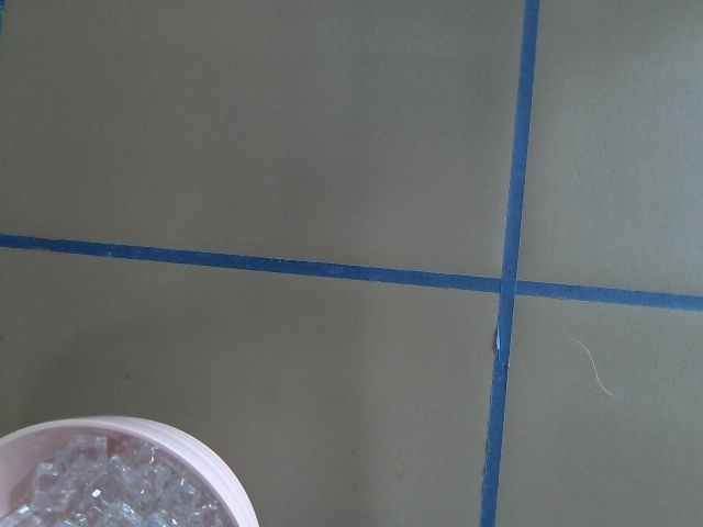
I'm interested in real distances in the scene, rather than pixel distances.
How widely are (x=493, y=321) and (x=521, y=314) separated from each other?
0.019m

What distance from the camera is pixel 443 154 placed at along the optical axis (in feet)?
1.179

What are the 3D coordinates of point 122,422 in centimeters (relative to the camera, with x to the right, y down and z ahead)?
(-12.6, 8.8, 27.7)

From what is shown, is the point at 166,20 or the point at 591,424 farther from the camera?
the point at 166,20

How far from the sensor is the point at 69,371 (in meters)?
0.373

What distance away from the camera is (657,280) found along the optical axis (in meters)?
0.347

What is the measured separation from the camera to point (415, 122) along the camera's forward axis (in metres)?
0.362

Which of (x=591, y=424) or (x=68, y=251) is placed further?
(x=68, y=251)

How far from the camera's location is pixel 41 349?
37.5 centimetres

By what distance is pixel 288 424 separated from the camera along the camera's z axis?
36.0cm

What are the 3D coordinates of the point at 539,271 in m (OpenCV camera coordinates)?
(0.130, 0.007, 0.352)

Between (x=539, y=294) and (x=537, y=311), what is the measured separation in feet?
0.038

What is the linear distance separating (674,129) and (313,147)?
9.90 inches

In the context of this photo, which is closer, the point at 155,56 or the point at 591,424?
the point at 591,424

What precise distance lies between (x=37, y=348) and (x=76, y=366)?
0.107 ft

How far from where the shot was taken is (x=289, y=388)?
0.361 meters

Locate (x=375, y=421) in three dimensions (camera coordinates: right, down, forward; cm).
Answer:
(1.6, 11.2, 35.6)

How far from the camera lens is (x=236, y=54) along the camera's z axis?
1.223 feet

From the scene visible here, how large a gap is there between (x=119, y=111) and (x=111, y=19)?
71 mm

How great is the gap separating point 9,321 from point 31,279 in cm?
3.5

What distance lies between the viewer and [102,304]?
0.373 m
